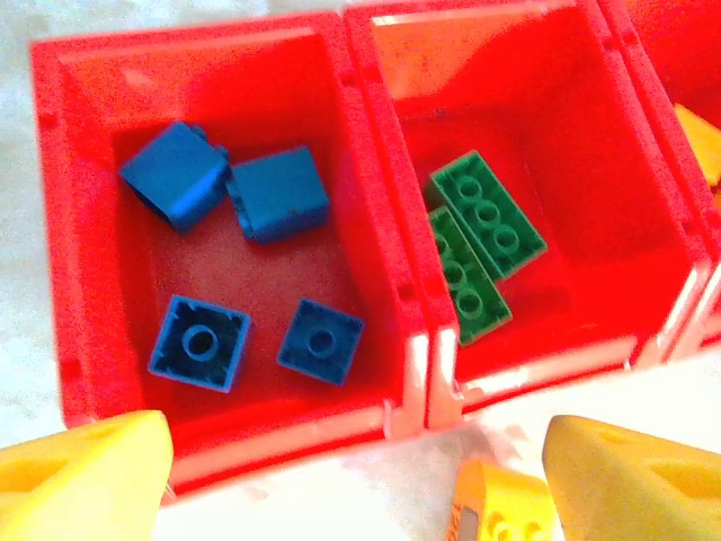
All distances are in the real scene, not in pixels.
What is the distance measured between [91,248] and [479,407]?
0.169 metres

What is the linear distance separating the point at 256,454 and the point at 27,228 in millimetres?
167

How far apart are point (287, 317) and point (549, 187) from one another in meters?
0.162

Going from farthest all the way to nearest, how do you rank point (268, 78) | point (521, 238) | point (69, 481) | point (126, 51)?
point (521, 238)
point (268, 78)
point (126, 51)
point (69, 481)

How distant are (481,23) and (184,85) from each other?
13.6cm

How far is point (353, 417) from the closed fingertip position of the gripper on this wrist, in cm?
9.0

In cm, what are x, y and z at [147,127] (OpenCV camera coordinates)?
(-9.8, -7.0, 21.0)

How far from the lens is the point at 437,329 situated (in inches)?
6.13

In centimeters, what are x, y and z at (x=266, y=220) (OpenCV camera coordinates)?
(-4.0, -2.5, 20.6)

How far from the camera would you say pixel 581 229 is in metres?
0.231

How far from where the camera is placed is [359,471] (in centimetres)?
21.5

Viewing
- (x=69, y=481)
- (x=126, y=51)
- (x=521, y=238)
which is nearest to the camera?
(x=69, y=481)

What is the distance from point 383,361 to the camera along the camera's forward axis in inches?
7.68

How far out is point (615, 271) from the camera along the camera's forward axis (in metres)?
0.215

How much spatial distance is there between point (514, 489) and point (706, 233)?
0.131m

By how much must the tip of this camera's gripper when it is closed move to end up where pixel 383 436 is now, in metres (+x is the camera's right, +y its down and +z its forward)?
(0.012, 0.035, 0.095)

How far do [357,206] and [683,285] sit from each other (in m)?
0.138

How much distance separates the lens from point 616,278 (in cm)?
21.5

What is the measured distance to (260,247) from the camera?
0.234 meters

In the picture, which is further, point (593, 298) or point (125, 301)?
point (593, 298)

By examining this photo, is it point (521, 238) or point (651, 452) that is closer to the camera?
point (651, 452)

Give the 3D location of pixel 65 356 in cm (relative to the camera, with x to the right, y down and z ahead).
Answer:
(-9.2, 2.6, 14.0)

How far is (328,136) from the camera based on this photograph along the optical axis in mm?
217

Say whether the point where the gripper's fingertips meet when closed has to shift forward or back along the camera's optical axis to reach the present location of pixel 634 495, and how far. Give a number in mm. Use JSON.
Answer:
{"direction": "back", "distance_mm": 28}

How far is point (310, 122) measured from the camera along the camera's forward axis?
0.237 metres

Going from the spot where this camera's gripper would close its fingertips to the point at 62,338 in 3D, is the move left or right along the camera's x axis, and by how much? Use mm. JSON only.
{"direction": "left", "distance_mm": 94}
